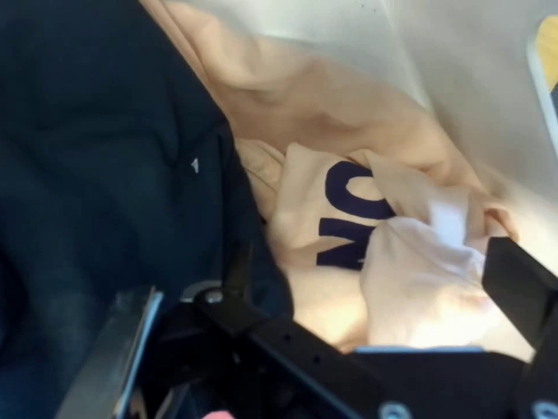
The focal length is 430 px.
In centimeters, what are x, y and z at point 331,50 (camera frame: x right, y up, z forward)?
(2.8, 8.6, 23.0)

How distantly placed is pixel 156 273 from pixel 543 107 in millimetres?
165

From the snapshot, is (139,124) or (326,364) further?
(139,124)

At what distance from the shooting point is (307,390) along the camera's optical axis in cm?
7.9

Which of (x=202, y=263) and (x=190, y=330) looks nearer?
(x=190, y=330)

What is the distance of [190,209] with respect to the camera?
19.0cm

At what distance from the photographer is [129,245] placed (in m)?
0.182

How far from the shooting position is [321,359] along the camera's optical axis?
3.30 inches

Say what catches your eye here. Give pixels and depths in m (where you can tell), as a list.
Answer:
- lettered peach cloth [300,232]: 0.200 m
- slotted end wall [482,88]

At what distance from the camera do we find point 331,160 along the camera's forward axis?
0.205 m

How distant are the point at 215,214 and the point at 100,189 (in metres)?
0.048

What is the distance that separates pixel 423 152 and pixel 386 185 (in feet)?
0.114

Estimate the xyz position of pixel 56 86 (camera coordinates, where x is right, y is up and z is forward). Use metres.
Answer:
(-0.092, 0.051, 0.179)

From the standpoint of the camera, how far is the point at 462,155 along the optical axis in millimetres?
220

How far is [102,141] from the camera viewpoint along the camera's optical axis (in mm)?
181

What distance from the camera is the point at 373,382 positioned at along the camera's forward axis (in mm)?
77

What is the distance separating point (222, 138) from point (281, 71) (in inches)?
1.95

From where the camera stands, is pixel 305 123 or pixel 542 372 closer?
pixel 542 372
